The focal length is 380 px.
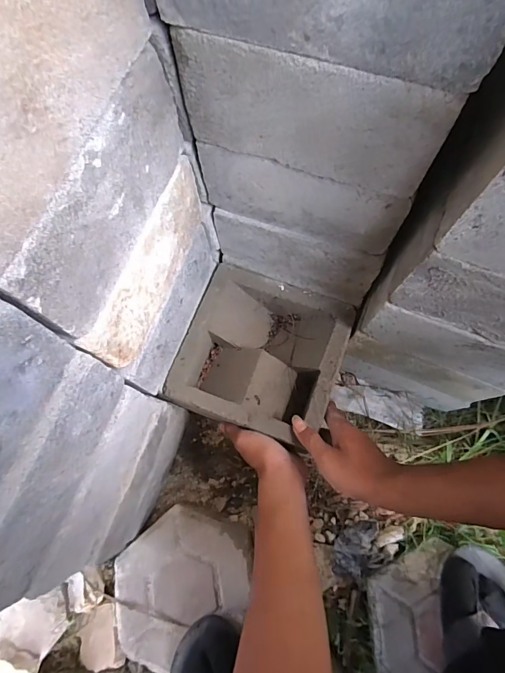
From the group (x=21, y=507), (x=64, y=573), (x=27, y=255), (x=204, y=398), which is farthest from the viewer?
(x=204, y=398)

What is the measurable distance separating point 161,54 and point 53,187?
0.136 metres

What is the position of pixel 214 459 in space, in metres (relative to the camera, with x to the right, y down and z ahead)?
(-0.064, 0.210, 0.653)

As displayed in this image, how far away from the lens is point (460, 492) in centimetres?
32.4

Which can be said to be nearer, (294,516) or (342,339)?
(294,516)

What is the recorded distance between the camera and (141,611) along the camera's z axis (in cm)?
53.2

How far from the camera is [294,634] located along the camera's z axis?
32.6 centimetres

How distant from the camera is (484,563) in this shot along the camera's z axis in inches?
20.07

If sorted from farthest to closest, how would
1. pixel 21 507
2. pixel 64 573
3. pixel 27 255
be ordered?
pixel 64 573, pixel 21 507, pixel 27 255

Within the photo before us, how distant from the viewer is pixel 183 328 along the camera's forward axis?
501mm

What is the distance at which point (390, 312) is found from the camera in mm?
404

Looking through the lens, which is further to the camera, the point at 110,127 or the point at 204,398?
the point at 204,398

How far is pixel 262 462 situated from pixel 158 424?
0.145 metres

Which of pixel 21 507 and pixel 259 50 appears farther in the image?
pixel 21 507

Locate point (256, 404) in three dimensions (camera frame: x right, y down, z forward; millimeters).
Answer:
(5, 86, 486)

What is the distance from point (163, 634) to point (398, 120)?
652 mm

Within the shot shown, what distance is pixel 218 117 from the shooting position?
30.9 cm

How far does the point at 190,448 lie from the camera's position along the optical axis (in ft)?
2.170

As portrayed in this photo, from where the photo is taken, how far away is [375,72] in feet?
0.755

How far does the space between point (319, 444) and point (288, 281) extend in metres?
0.222

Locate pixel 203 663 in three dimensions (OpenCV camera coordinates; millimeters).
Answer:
(-61, 411, 480)

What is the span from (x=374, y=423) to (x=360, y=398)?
46 millimetres

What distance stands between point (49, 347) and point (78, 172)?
0.116 meters
